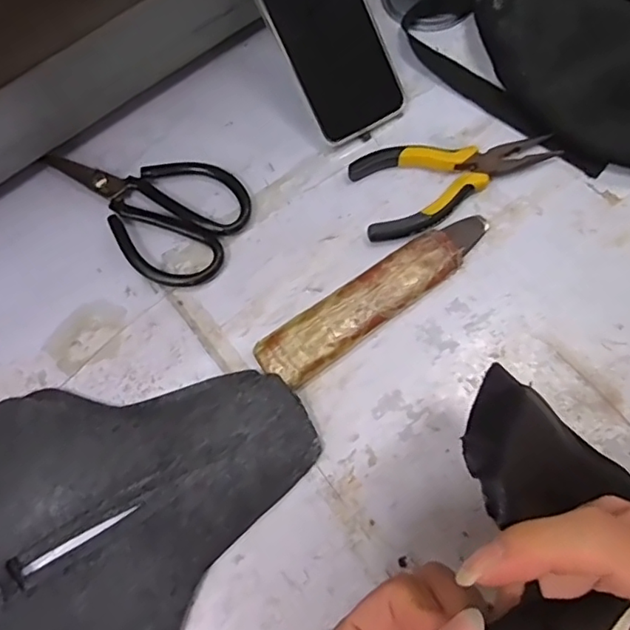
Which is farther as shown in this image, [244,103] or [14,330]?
[244,103]

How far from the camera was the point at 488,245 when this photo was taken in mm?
413

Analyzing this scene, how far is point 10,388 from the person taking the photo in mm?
401

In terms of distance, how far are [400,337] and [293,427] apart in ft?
0.321

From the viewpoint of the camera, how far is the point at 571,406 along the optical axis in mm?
372

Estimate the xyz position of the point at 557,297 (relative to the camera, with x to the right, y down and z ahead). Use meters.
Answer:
(0.173, -0.013, 0.397)

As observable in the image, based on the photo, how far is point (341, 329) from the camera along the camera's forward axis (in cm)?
38.3

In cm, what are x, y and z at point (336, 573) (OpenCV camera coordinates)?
(1.4, 16.1, 35.5)

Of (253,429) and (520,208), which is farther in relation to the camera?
(520,208)

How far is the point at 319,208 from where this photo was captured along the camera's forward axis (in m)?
0.429

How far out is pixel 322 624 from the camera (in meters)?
0.348

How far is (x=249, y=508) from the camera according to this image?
1.176 feet

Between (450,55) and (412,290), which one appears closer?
(412,290)

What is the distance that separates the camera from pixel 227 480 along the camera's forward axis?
364 millimetres

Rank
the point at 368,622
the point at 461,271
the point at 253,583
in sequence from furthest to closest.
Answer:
the point at 461,271, the point at 253,583, the point at 368,622

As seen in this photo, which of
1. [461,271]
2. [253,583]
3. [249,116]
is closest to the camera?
[253,583]

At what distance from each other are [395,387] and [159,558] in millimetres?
185

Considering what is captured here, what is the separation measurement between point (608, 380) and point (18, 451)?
395 mm

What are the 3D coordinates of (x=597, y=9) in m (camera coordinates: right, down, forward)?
(0.209, -0.225, 0.404)

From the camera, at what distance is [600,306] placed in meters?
0.394

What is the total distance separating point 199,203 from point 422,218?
0.171 metres

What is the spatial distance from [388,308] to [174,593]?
226mm

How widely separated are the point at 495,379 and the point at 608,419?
0.136 meters
